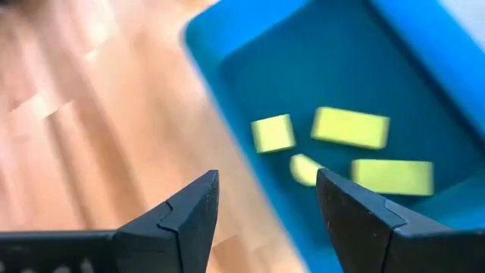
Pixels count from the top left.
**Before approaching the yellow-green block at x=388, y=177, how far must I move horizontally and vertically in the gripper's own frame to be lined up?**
right by 0.114 m, down by 0.054 m

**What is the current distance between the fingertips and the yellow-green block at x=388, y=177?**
0.158 m

